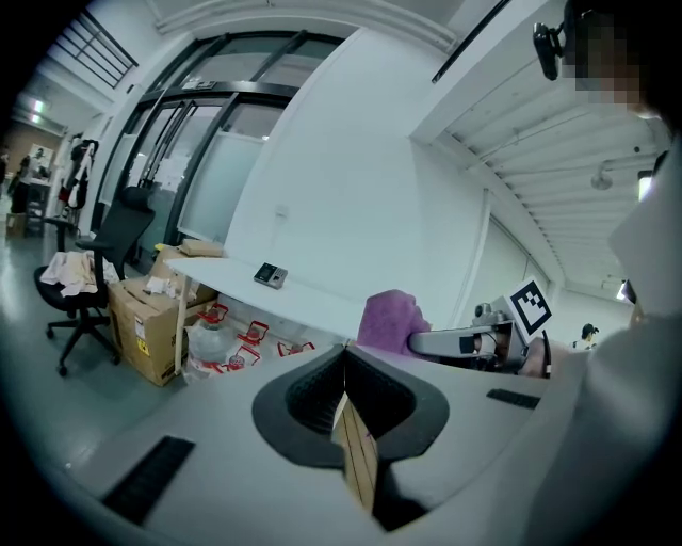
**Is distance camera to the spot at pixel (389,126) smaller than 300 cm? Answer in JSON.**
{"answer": true}

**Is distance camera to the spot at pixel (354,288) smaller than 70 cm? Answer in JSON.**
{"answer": false}

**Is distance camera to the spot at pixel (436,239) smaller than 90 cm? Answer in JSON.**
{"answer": false}

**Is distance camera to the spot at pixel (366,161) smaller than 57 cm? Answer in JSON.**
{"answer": false}

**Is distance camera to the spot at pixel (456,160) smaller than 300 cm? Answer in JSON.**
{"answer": true}

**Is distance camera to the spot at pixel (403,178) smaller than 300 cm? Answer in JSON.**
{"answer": true}

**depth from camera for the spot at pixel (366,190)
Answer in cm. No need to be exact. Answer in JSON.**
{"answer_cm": 124}

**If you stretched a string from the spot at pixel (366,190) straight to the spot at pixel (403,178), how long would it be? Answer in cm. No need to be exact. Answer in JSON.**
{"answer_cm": 39}

